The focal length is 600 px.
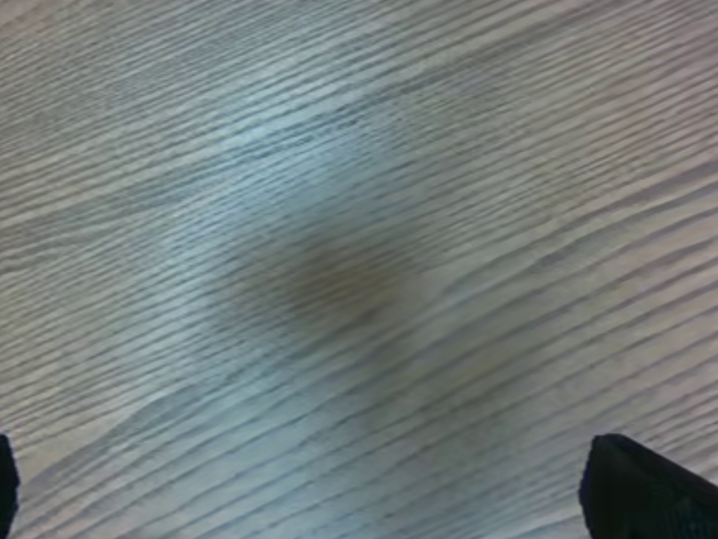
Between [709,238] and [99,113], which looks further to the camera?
[709,238]

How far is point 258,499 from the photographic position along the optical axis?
27.9cm

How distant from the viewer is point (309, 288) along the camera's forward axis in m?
0.27

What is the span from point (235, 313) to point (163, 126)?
0.09 meters

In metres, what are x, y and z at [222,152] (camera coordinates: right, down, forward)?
(-0.062, -0.053, 0.264)

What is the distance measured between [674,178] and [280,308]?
182mm

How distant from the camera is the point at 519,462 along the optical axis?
28.5 centimetres

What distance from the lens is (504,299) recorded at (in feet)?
0.91

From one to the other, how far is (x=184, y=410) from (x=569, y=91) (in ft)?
0.73

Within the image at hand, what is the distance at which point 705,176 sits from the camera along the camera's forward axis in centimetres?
27.8

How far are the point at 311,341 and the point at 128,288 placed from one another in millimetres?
88

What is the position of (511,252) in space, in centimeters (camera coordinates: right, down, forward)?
(6.7, -0.8, 27.6)

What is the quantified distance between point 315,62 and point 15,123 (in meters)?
0.14

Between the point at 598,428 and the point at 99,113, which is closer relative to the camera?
the point at 99,113

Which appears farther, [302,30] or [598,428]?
[598,428]

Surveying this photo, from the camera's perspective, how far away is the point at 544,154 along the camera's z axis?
27.3 cm

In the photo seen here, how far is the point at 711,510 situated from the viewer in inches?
2.90

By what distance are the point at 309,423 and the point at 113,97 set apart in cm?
17.4

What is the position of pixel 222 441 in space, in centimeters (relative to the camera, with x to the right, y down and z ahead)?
(-6.4, 8.0, 27.5)

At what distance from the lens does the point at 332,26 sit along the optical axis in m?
0.26

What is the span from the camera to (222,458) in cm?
27.6
